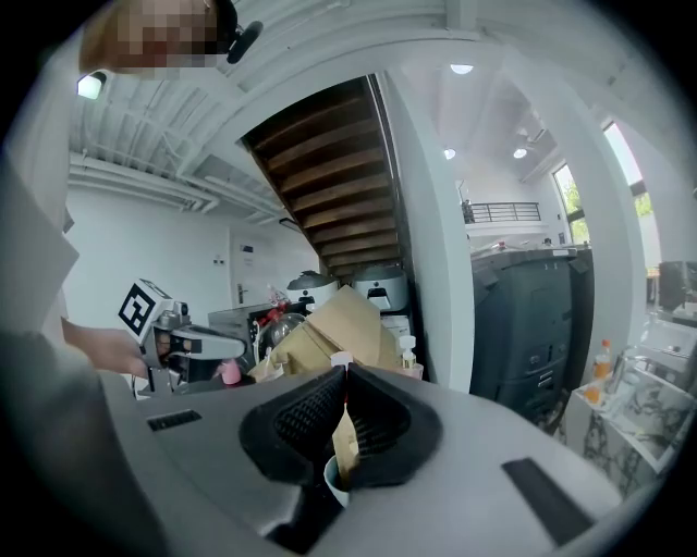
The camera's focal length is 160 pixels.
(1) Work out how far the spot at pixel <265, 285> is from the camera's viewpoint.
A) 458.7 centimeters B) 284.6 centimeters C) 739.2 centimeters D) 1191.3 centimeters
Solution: B
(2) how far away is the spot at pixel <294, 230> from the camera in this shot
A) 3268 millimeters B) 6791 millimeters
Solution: A
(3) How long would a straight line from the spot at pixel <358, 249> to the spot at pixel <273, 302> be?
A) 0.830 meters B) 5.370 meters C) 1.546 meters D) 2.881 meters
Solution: C
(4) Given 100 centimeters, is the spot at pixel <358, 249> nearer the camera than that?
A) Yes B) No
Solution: B
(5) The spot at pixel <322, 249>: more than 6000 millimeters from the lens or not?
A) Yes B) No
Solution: B
